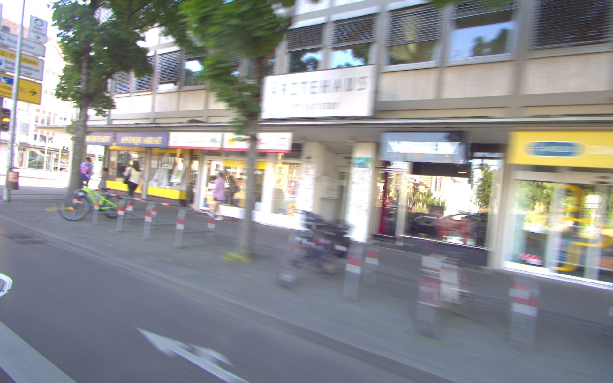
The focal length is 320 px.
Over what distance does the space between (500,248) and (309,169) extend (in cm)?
579

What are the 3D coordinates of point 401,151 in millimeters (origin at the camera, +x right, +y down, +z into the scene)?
(2216, -1102, 7446)

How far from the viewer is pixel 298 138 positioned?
10.5 metres

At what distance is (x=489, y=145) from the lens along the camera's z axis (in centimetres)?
784

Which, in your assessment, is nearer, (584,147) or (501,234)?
(584,147)

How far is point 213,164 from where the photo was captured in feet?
44.2

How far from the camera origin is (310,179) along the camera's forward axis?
34.2 feet

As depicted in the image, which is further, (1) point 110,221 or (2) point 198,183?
(2) point 198,183

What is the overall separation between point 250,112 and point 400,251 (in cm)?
537

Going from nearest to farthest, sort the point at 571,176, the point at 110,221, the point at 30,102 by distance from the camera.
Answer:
the point at 571,176, the point at 110,221, the point at 30,102

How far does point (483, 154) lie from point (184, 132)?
950cm

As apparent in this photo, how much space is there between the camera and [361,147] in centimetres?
956

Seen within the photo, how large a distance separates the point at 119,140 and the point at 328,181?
9040mm

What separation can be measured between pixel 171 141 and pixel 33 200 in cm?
553

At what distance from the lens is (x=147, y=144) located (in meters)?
12.3

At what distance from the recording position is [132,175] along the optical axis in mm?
11096

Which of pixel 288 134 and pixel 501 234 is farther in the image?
pixel 288 134

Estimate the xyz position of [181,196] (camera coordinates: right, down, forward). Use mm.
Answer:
(-5550, -152, 13835)

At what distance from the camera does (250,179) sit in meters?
6.10

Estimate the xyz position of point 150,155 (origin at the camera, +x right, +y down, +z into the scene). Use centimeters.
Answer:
(-733, -198, 1472)

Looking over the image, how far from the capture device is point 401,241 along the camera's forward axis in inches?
353

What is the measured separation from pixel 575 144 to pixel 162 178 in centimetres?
1501

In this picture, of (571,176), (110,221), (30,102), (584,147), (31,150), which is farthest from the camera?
(31,150)
